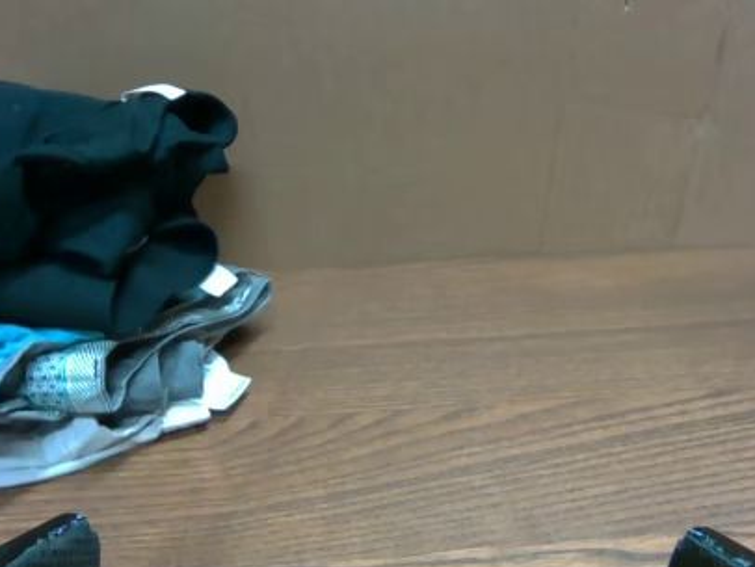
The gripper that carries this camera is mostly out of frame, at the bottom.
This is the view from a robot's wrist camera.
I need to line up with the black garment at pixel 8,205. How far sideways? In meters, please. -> Left 0.194 meters
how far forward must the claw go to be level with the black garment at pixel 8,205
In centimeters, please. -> 23.2 centimeters
